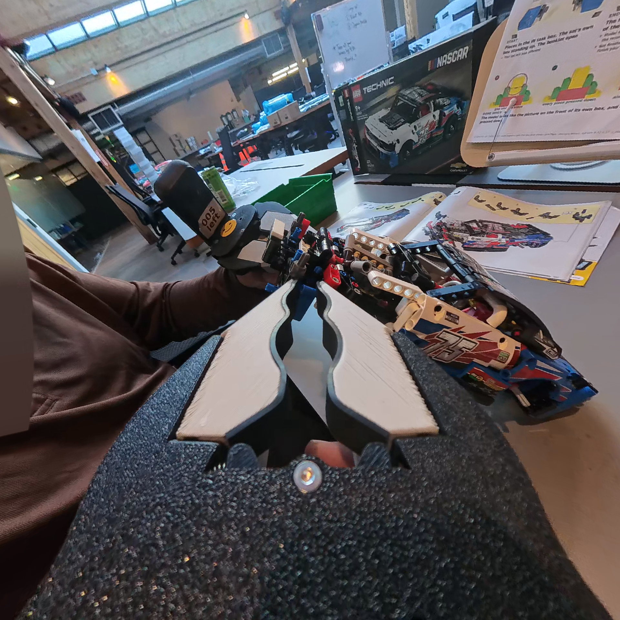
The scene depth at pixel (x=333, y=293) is 12.1 centimeters.
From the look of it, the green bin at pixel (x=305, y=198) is 69.4 centimeters from the camera.
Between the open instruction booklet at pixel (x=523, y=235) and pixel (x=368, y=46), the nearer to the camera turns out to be the open instruction booklet at pixel (x=523, y=235).
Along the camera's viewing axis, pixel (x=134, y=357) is 37.6 centimeters out.
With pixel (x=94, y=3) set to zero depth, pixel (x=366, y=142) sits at -269.5 centimeters.
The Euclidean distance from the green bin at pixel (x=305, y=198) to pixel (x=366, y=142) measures 35.3 centimeters.
